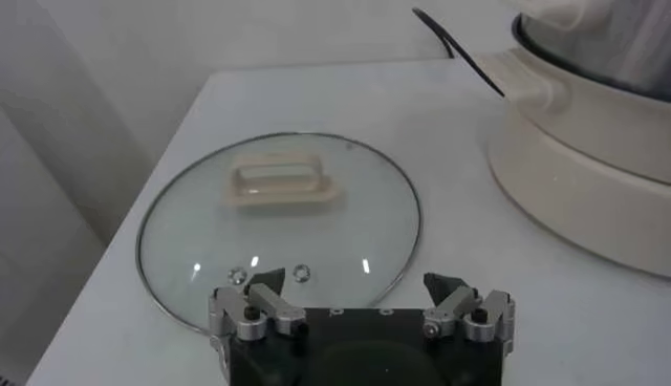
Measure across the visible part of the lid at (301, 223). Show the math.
Actual size ≈ 26.7 cm
Edges: (138, 250), (418, 204)
Size in the image = √((418 - 138)² + (250 - 204)²) = 284 px
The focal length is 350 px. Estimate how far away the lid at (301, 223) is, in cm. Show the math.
Depth = focal length × actual size / size in the image = 350 × 26.7 / 284 = 32.9 cm
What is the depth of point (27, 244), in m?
0.507
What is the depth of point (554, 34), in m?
0.250
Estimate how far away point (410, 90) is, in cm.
53.2
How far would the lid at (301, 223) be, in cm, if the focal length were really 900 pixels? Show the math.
Depth = focal length × actual size / size in the image = 900 × 26.7 / 284 = 84.6 cm
